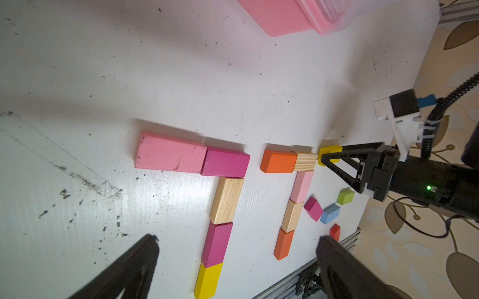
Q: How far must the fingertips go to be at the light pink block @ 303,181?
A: 233 mm
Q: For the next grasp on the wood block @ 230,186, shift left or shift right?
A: left
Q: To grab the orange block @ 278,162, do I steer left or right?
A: right
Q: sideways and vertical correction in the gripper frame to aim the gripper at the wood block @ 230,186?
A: 10 mm to the left / 44 mm down
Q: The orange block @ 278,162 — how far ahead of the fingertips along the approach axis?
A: 147 mm
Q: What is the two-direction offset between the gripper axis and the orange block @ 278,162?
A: 58 mm to the right / 38 mm down
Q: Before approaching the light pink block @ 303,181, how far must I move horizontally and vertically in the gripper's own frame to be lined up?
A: 115 mm to the right / 94 mm down
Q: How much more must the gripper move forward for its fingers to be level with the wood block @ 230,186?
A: 103 mm
